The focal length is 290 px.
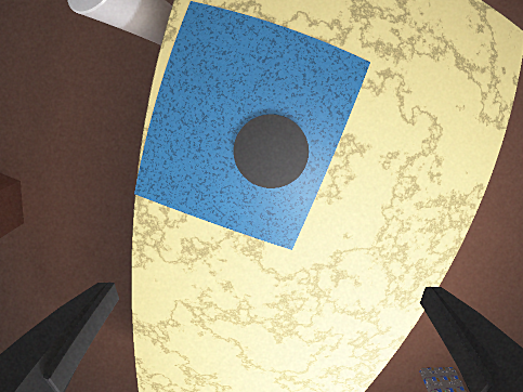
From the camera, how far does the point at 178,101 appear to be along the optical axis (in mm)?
339

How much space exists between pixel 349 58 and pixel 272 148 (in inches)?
5.81

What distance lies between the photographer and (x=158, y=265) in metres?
0.421

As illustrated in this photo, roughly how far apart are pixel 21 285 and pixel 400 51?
2647 mm

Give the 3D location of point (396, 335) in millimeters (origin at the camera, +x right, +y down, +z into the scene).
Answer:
(248, 258, 447)

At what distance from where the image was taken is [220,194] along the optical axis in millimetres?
376

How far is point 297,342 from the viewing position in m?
0.458

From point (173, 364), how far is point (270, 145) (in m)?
0.475

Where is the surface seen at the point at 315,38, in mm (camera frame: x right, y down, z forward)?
(63, -189, 305)

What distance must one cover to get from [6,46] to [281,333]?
6.771 feet

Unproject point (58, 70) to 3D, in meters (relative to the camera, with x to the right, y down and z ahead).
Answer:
(-1.070, -0.650, 1.143)

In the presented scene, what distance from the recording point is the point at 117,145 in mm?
1259

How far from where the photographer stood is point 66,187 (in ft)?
4.419

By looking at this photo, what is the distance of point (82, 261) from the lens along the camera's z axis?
150.0 centimetres

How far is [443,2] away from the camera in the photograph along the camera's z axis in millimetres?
271

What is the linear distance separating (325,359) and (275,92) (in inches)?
18.43

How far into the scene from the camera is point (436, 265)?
0.396 m
